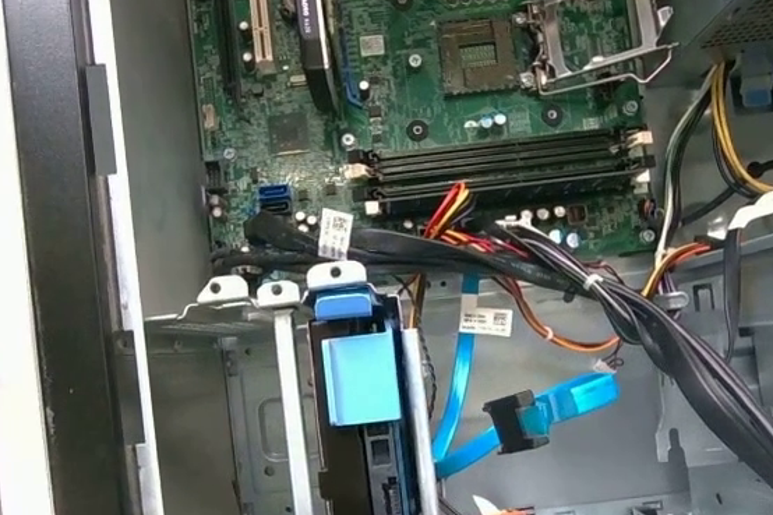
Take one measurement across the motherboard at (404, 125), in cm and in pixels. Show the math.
Actual size ~ 24.3 cm
Opposite edges: (200, 125), (643, 125)
Apparent size = 643 - 200 = 443 px
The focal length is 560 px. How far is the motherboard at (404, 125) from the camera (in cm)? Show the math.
Depth = focal length * actual size / apparent size = 560 * 24.3 / 443 = 30.7 cm
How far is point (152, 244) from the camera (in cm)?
22.7
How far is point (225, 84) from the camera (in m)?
0.302
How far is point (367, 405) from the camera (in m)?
0.164
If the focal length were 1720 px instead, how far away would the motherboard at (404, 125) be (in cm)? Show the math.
Depth = focal length * actual size / apparent size = 1720 * 24.3 / 443 = 94.3 cm
